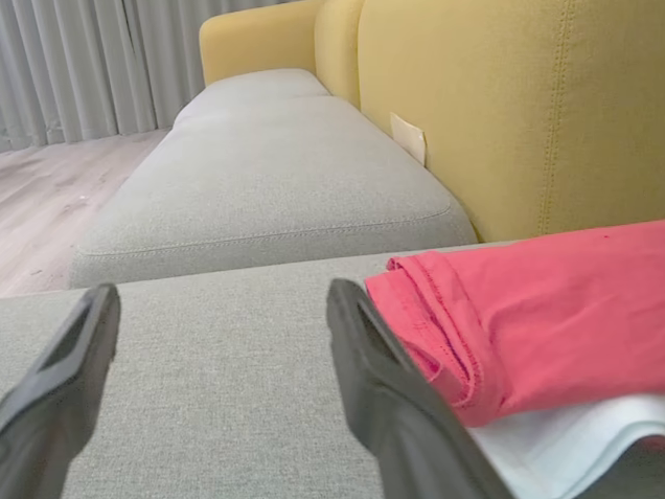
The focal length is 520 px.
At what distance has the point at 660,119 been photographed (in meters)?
0.582

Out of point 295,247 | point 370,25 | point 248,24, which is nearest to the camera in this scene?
point 295,247

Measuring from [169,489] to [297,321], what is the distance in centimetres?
15.7

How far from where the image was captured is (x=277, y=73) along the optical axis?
249.6cm

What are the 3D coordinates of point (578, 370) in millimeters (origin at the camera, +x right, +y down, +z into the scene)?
(94, 48, 225)

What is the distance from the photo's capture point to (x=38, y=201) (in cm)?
216.5

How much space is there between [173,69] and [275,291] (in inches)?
141.64

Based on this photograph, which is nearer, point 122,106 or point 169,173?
point 169,173

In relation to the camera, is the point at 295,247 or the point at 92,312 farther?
the point at 295,247

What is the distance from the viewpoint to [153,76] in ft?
11.709

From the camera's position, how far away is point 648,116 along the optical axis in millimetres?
581

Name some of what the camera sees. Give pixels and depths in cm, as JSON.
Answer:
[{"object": "garment", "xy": [614, 321], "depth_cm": 24.2}]

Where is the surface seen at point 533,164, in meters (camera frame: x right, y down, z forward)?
(0.218, -0.094, 0.632)

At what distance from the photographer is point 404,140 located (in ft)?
3.587

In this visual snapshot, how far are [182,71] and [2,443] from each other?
153.77 inches

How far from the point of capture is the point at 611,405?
0.714 feet

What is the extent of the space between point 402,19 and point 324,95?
26.34 inches

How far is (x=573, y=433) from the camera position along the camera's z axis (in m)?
0.223
